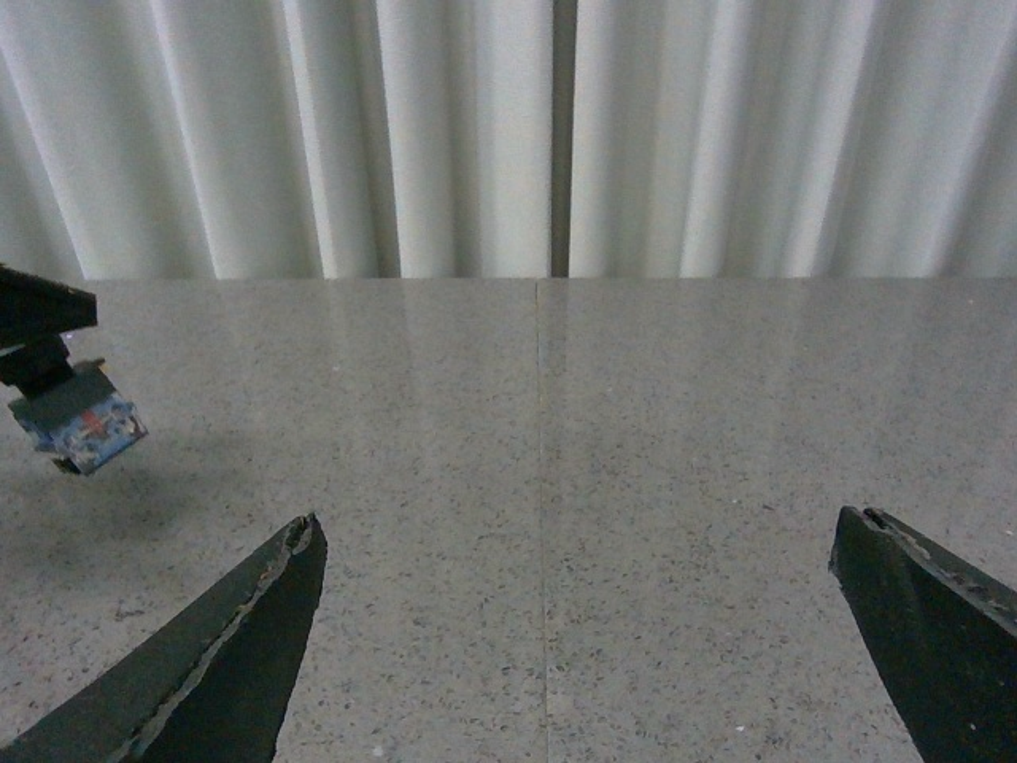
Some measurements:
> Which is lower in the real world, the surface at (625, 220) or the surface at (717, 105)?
The surface at (625, 220)
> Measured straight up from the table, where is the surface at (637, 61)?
About 20.0cm
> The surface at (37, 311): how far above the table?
About 13.2cm
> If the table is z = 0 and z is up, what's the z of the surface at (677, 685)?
About 0.0cm
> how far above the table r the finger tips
About 16.2cm
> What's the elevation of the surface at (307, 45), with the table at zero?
About 21.2cm
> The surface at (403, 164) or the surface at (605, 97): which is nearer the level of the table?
The surface at (403, 164)
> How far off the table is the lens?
About 23.2cm
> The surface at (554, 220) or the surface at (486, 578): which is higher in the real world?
The surface at (554, 220)
